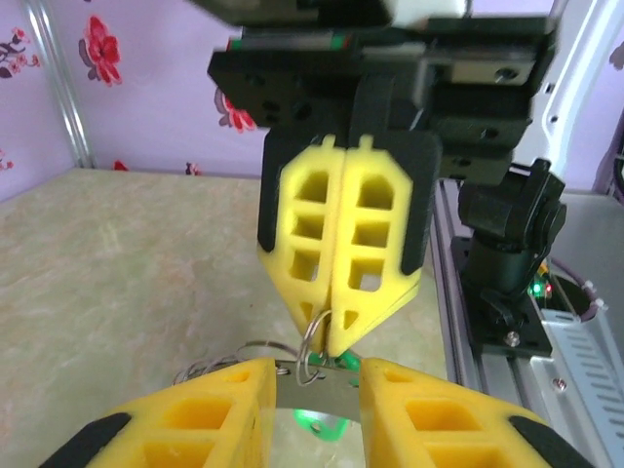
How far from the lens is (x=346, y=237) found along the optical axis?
111mm

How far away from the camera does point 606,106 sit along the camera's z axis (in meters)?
0.594

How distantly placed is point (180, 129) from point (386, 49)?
28.69 inches

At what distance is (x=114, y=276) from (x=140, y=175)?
1.127ft

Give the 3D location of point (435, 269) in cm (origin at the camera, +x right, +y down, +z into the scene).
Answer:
(15.1, 4.4, 46.8)

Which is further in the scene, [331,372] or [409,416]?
[331,372]

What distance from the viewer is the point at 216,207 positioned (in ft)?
2.041

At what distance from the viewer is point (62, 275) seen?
463 millimetres

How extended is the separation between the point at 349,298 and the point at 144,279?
40.4 centimetres

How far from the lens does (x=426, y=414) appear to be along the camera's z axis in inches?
2.86

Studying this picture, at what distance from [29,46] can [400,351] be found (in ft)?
2.706

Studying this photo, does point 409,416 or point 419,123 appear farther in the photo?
point 419,123

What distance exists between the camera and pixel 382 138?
0.106 m

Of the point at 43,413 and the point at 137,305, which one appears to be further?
the point at 137,305

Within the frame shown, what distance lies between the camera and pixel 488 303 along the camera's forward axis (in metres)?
0.379

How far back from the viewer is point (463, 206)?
371mm

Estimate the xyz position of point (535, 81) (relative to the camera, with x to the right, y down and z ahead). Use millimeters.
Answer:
(66, -45, 112)
